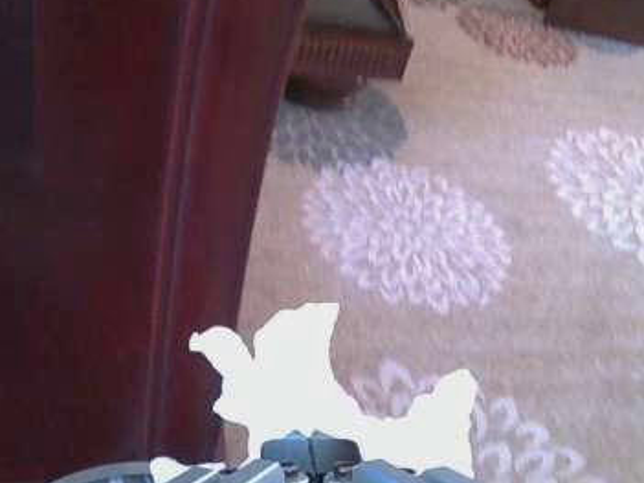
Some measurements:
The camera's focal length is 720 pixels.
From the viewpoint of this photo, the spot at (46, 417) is 586 mm away.
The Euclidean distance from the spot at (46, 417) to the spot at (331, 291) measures 448 mm.
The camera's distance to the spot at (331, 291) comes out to 952 mm.
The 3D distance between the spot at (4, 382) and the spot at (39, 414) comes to 41 mm.
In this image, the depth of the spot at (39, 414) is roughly 583 mm.
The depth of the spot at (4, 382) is 564 mm.
